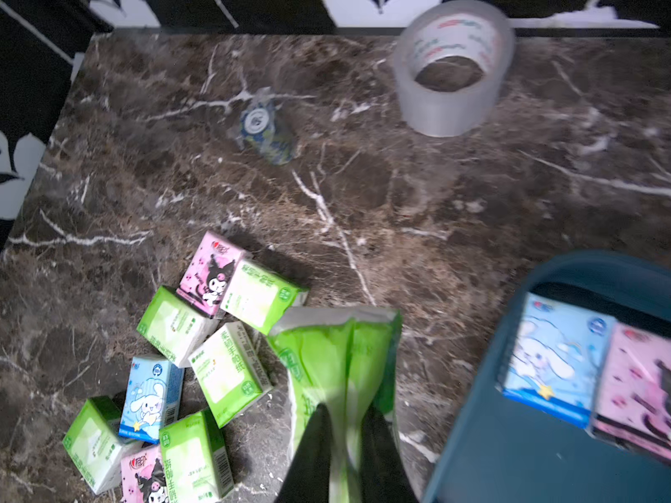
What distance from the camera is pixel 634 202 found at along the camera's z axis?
0.223 metres

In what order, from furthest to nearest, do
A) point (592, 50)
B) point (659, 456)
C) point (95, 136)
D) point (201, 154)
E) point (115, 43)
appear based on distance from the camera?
1. point (115, 43)
2. point (95, 136)
3. point (201, 154)
4. point (592, 50)
5. point (659, 456)

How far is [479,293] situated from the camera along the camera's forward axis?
243 millimetres

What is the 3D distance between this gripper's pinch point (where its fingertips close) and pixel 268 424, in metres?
0.219

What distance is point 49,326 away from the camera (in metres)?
0.388

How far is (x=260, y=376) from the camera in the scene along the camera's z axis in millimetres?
270

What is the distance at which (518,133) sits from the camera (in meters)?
0.261

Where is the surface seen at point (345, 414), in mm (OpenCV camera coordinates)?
(3, 47, 87)

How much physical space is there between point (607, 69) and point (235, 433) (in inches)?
18.57

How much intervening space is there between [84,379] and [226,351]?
227mm

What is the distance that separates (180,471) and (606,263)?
1.205 ft

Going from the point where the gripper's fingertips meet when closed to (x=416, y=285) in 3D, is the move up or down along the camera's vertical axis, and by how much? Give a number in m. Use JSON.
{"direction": "up", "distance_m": 0.023}

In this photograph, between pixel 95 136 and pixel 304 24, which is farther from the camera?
pixel 95 136

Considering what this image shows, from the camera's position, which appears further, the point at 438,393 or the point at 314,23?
the point at 314,23

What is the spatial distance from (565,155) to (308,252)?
0.824 feet

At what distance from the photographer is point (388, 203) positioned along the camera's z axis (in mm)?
284

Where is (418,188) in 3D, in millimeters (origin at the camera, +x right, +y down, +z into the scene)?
(82, -57, 278)

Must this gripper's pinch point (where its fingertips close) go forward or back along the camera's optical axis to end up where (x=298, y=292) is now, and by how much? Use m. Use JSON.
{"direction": "forward", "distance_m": 0.170}

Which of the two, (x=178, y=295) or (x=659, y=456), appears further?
(x=178, y=295)

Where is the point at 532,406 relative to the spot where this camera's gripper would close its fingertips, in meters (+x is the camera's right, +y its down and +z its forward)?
(0.136, 0.049, 0.099)

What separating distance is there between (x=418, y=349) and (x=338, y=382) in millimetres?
180

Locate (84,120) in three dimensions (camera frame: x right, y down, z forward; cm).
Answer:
(-39.6, -19.3, 46.1)

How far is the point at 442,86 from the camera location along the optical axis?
0.958 ft

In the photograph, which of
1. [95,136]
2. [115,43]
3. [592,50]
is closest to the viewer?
[592,50]

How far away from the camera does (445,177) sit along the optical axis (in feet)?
0.895

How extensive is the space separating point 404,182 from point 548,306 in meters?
0.157

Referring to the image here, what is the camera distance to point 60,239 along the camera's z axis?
1.376 feet
